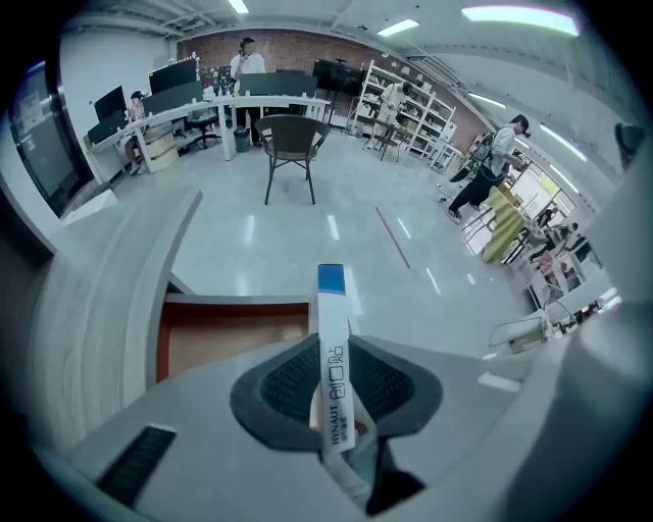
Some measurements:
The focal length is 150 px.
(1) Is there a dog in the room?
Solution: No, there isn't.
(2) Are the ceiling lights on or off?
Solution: The ceiling lights are on.
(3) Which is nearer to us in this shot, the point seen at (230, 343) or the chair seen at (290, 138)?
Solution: the point seen at (230, 343)
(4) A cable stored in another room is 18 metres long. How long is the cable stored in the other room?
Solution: The cable is 18 metres long.
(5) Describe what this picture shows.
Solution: A gripper holds a slim white box with a blue end in a bright office or lab, with desks, monitors, chairs, shelves and several people in the background.
